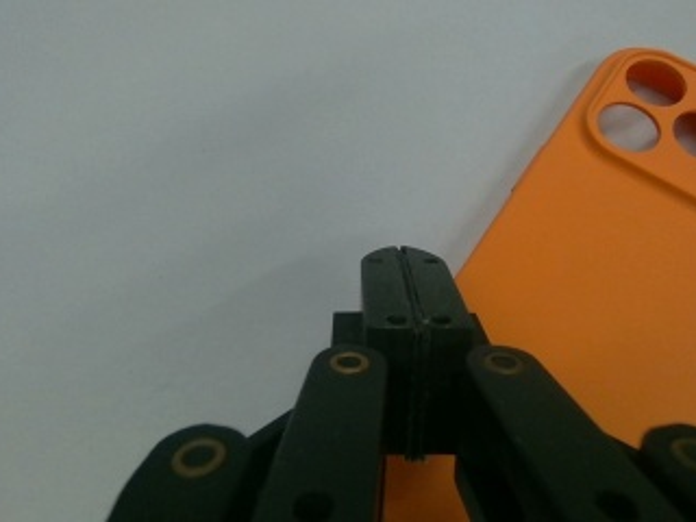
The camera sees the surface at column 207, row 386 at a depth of 11.4 cm.
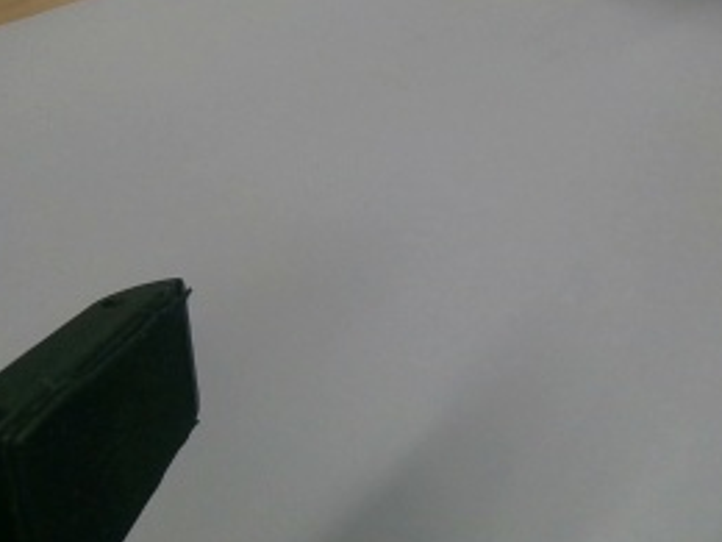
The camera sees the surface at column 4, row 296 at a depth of 20.1 cm.
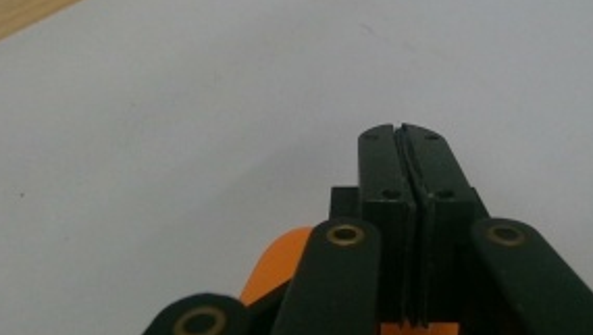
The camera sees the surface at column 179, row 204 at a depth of 13.5 cm.
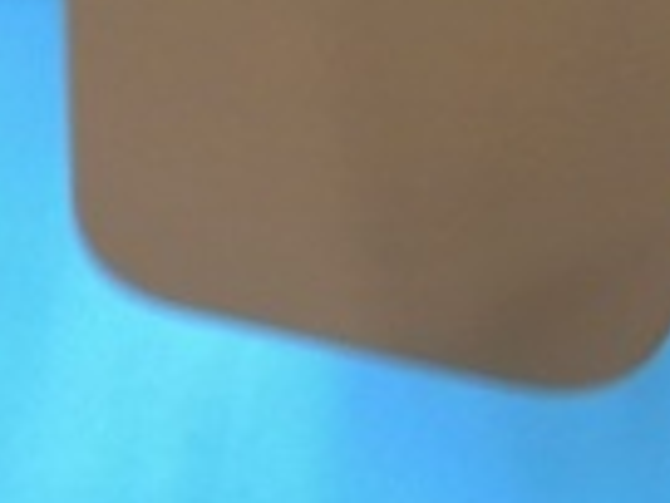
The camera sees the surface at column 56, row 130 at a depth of 25.2 cm.
